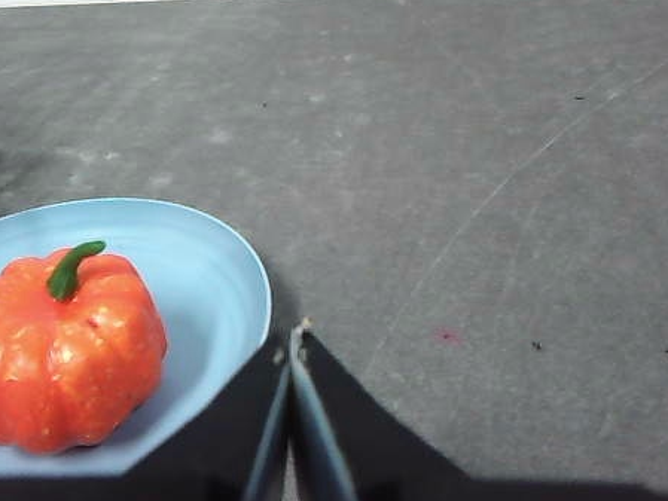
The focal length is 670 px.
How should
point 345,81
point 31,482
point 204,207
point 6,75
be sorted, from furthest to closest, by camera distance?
1. point 6,75
2. point 345,81
3. point 204,207
4. point 31,482

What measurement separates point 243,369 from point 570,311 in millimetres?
231

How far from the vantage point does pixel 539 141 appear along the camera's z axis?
16.81 inches

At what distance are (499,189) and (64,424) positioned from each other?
26.2 cm

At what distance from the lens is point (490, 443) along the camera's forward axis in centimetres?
25.5

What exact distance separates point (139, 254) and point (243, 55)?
298 millimetres

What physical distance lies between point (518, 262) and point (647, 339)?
6.7 centimetres

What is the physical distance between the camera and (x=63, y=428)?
0.233 metres

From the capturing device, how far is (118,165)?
44.2cm

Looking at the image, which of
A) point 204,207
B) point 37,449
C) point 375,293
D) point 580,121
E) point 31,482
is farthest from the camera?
point 580,121

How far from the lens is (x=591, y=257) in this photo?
0.335 metres

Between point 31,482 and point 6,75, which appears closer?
point 31,482

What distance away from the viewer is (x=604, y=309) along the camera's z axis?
1.005 ft

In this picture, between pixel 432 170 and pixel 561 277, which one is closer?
pixel 561 277

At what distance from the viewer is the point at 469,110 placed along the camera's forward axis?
0.471 m

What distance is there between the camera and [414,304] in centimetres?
31.7

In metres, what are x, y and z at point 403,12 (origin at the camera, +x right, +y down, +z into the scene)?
(0.068, -0.232, 0.649)

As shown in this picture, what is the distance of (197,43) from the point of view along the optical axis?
621 millimetres

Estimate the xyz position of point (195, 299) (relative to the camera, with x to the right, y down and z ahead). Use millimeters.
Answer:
(-67, 24, 322)

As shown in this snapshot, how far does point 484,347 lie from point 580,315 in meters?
0.047

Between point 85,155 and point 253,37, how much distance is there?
0.237 m

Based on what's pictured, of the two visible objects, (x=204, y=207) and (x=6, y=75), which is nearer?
(x=204, y=207)

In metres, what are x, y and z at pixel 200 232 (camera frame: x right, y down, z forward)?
(-0.069, -0.009, 0.342)
